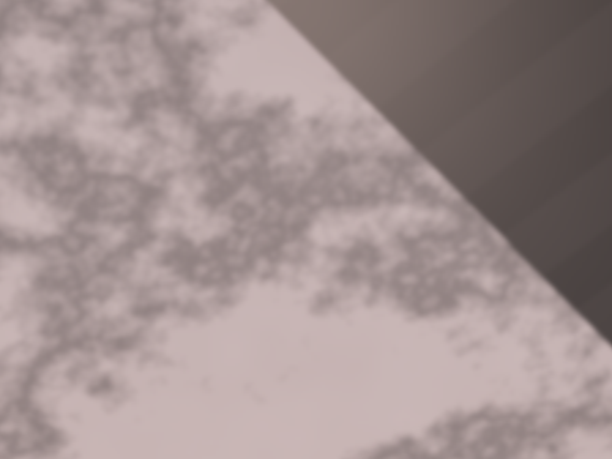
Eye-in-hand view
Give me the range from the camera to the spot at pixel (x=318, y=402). Looks like 39.1 cm.
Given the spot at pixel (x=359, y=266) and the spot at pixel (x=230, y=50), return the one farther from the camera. The spot at pixel (x=359, y=266) is the farther one.
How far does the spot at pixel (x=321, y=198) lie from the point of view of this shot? Somewhere near 34.6 cm.
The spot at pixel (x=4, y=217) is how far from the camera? Approximately 33.2 cm.
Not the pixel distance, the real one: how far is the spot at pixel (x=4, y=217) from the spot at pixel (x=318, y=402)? Straight line: 11.4 cm.
